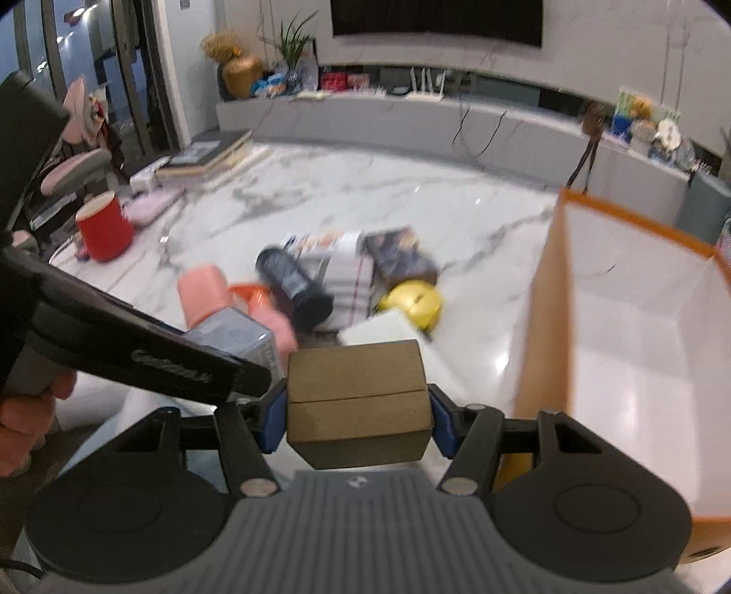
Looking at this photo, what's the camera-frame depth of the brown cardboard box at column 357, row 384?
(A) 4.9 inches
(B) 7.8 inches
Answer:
A
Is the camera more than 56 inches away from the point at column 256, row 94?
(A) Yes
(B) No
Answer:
A
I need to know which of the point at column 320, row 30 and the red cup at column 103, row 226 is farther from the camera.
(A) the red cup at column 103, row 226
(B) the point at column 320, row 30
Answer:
B
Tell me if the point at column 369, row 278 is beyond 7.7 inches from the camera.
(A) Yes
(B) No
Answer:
A
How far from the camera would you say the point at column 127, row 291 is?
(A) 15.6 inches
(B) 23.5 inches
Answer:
A
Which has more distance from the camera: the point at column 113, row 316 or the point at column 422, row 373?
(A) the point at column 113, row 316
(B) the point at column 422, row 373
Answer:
B
